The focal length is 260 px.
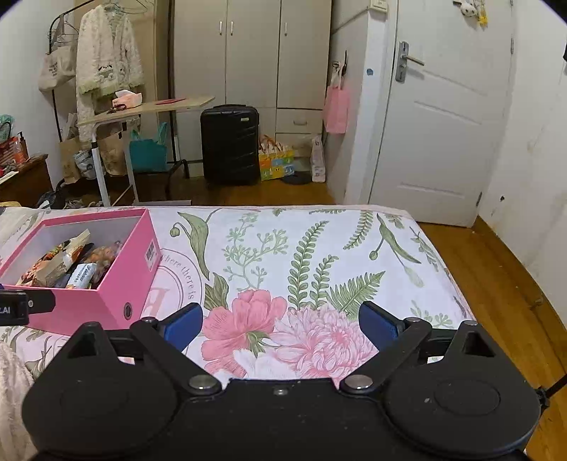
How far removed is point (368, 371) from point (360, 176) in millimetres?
1420

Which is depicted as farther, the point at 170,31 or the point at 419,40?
the point at 170,31

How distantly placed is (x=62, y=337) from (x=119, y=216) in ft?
0.784

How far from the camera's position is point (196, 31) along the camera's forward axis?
1.228 m

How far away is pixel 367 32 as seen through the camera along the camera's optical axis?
89.6 centimetres

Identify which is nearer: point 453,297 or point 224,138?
point 453,297

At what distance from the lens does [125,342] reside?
0.235ft

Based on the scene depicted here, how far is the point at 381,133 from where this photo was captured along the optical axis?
1202mm

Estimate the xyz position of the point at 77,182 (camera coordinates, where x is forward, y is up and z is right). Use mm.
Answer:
(1512, 483, -1507)

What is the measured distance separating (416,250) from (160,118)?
1821mm

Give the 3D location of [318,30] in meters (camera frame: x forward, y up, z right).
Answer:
(1.328, 1.458, 0.259)

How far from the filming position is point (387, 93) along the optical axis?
107.1 centimetres

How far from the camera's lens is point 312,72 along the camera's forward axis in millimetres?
1518

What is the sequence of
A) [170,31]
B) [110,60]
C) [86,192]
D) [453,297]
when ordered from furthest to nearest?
1. [86,192]
2. [170,31]
3. [110,60]
4. [453,297]

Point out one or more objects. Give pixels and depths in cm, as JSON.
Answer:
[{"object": "white door", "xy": [443, 117], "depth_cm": 109.9}, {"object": "small side table", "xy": [142, 110], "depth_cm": 87.5}, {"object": "black suitcase", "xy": [229, 144], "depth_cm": 155.8}, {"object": "wooden floor", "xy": [496, 284], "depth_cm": 109.5}, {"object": "wardrobe", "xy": [252, 53], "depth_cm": 139.3}]

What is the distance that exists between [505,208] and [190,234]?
1.714 metres

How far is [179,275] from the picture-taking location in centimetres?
44.4

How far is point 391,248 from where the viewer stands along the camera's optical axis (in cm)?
51.1
